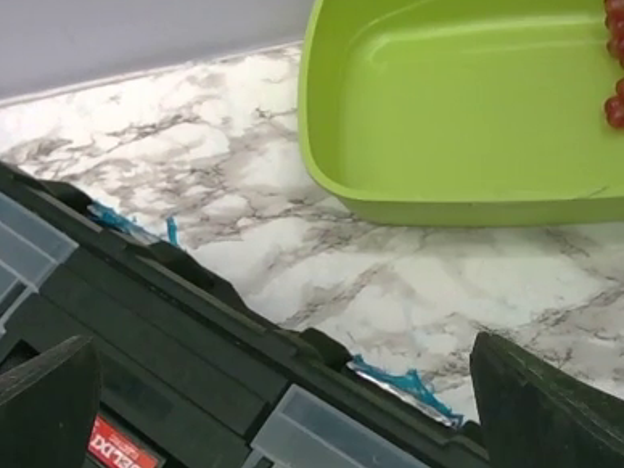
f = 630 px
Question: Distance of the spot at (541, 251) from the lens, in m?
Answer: 0.520

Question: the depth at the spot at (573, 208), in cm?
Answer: 47.5

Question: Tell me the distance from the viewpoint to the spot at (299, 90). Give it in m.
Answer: 0.549

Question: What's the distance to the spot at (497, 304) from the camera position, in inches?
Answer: 19.8

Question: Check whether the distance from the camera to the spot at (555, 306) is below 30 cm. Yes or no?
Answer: no

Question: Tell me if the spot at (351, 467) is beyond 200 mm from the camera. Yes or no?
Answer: yes

